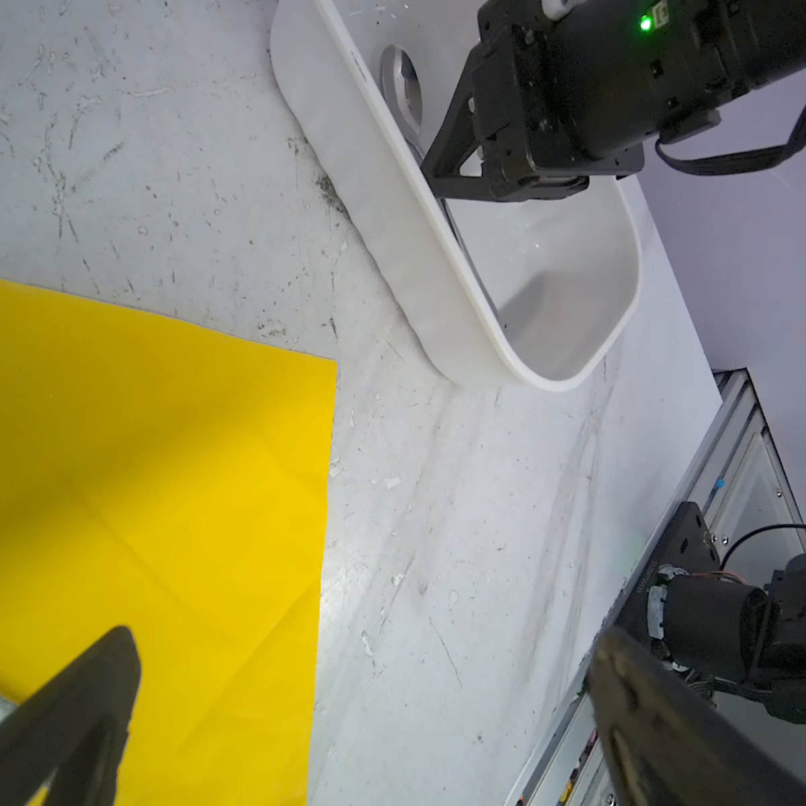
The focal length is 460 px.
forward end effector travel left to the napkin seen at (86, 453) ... 0.08 m.
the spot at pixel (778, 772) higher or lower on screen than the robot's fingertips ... Lower.
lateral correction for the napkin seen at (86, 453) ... Left.
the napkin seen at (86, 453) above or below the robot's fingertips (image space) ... Above.
